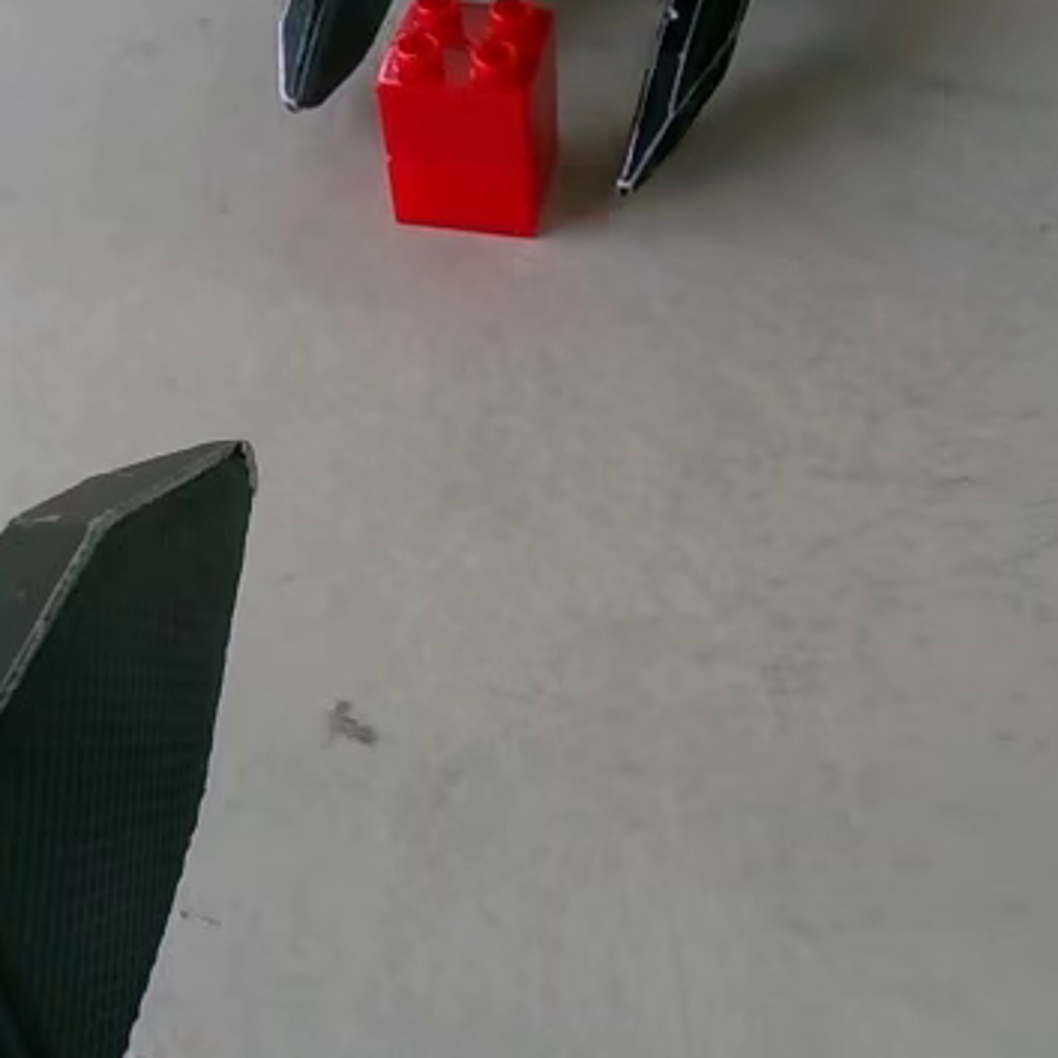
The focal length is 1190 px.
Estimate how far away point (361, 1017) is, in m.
0.158
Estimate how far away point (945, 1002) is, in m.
0.156
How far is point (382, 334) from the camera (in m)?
0.239
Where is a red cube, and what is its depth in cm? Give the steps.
Position in the image: (469, 115)
Endpoints: (466, 1), (466, 229)
Size in the image = 229 − 1 = 228 px
True size ≈ 4.8 cm
Distance = focal length × true size / size in the image = 1190 × 4.8 / 228 = 25.1 cm
